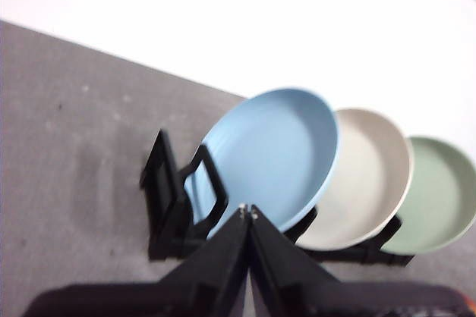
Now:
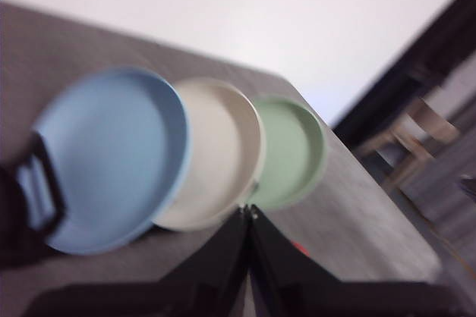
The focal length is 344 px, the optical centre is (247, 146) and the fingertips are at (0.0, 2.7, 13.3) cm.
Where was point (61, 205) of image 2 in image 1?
[223, 198]
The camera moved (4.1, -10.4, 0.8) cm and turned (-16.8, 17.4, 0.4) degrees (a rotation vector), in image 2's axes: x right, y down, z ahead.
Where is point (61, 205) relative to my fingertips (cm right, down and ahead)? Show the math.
Match in image 1: (223, 198)
Lens distortion: small
With the camera's turn undone = (223, 198) rotated by (16.8, -17.4, -0.4) degrees = (112, 96)
Disparity in y = 96 - 205 = -109 px
Pixels from centre = 96 - 146 = -50 px
Depth = (focal length * move down - pixels from centre * move ahead) / disparity = (344 * (-10.4) - (-50) * 0.8) / (-109) = (-3577.6 - (-40)) / (-109) = -3537.6 / (-109) = 32.5 cm
Right of the camera = (x - centre x) * depth / focal length = (61 - 247) * 32.5 / 344 = -17.6 cm
Down from the camera = (y - centre y) * depth / focal length = (205 - 146) * 32.5 / 344 = 5.6 cm
Offset = (right, down, depth) - fingertips = (-17.6, 5.6, 32.5) - (0.0, 2.7, 13.3) = (-17.6, 2.9, 19.2) cm
Between the fingers? no
